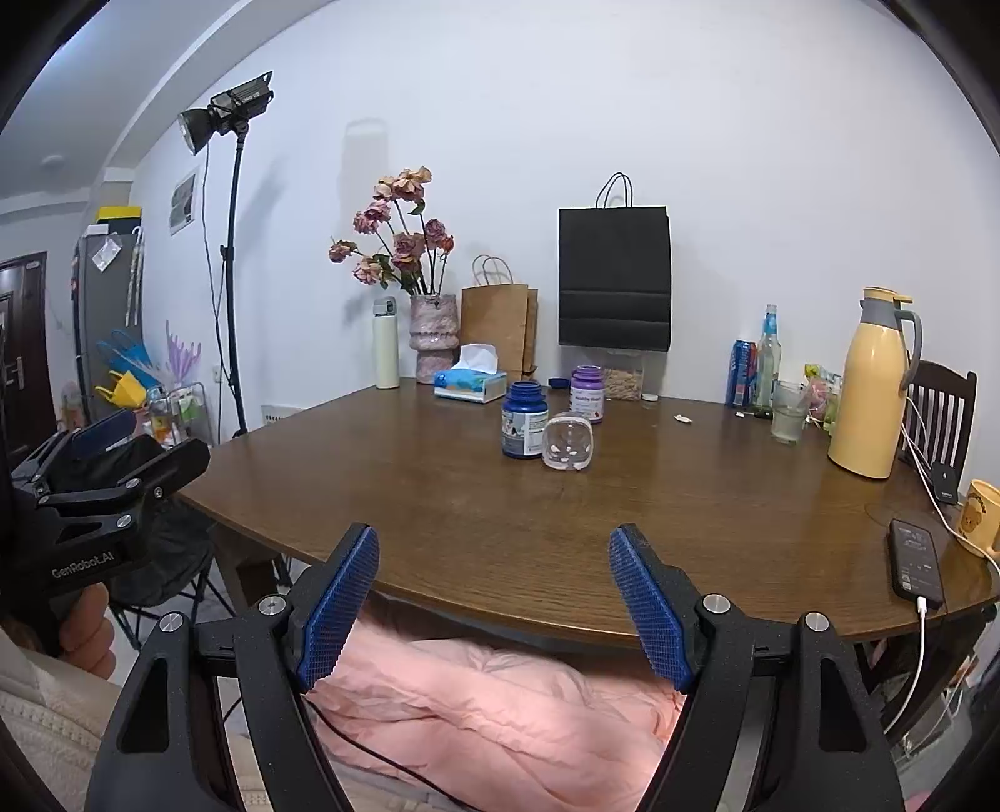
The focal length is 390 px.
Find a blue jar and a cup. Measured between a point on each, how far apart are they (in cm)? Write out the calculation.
Blue jar: at (524, 428), depth ≈ 51.4 cm
Cup: at (568, 443), depth ≈ 48.4 cm
Difference in the image plane ≈ 5.7 cm
Depth difference = 51.4 − 48.4 = 3.0 cm
Total distance = √(difference in the image plane² + depth difference²) = √(5.7² + 3.0²) = 6.4 cm
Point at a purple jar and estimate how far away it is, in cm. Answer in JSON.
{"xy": [587, 393], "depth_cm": 66.9}
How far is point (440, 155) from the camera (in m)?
0.927
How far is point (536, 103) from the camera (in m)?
0.792
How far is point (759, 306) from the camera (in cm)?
77.2
